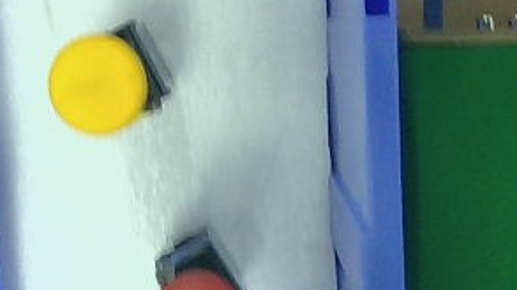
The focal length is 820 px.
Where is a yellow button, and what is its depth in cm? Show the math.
Location: (97, 78)
Edges: (50, 84), (147, 84)
Size in pixels = 147 − 50 = 97 px
Actual size ≈ 3.9 cm
Depth = focal length × actual size / size in pixels = 820 × 3.9 / 97 = 33.0 cm
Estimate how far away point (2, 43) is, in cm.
35.4
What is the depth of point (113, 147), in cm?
35.3
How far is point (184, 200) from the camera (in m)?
0.356
